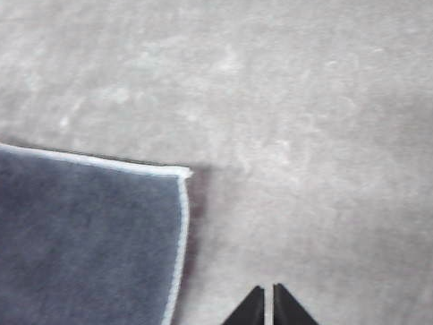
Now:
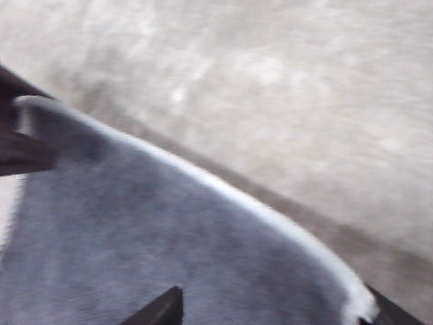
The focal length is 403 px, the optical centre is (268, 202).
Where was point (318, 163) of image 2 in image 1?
[156, 137]
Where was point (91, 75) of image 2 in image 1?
out of view
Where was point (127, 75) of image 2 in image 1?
[23, 118]
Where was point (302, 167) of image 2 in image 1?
[148, 141]
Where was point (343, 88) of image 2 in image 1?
[164, 96]
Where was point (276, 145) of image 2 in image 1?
[132, 134]
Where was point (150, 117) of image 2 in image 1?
[45, 140]
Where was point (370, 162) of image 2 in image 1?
[182, 129]
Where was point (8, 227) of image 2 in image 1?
out of view
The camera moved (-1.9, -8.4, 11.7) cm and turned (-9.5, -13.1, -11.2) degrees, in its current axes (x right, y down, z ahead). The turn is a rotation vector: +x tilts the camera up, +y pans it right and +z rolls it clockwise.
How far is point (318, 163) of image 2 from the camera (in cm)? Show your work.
Same point in image 1: (156, 137)
Lens distortion: small
Without the rotation = (156, 137) rotated by (9.5, 13.1, 11.2) degrees = (269, 57)
Parallax in y = 57 - 163 = -106 px
Pixels from centre = 57 - 202 = -145 px
Depth = (focal length * move down - pixels from centre * move ahead) / parallax = (403 * (-8.4) - (-145) * 11.7) / (-106) = (-3385.2 - (-1696.5)) / (-106) = -1688.7 / (-106) = 15.9 cm
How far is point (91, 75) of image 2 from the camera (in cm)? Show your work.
Same point in image 1: out of view, so can't triangulate
Estimated depth ~ 25.8 cm
